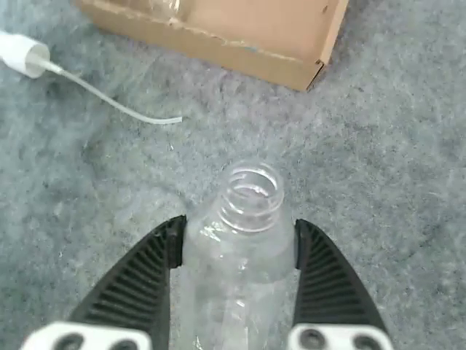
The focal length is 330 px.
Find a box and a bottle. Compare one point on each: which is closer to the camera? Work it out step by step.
Box: pixel (279, 41), depth: about 22.1 cm
Bottle: pixel (238, 247), depth: about 12.8 cm
Depths: 12.8 < 22.1
Closer to the camera: bottle
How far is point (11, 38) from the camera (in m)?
0.220
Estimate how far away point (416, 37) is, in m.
0.221
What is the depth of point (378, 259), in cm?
21.7
